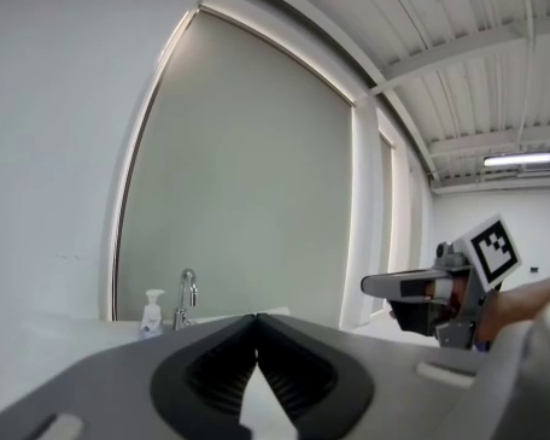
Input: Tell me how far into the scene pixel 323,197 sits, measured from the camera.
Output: 48.8 in
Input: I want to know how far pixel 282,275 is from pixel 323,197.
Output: 23.7 in
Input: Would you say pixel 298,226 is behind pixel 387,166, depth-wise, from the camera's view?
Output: nope
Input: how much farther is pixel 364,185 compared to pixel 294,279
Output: 17.4 in
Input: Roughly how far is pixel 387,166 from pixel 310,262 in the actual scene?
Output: 71.7 in
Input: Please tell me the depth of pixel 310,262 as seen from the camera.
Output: 44.9 in
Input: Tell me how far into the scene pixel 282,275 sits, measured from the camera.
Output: 39.0 in
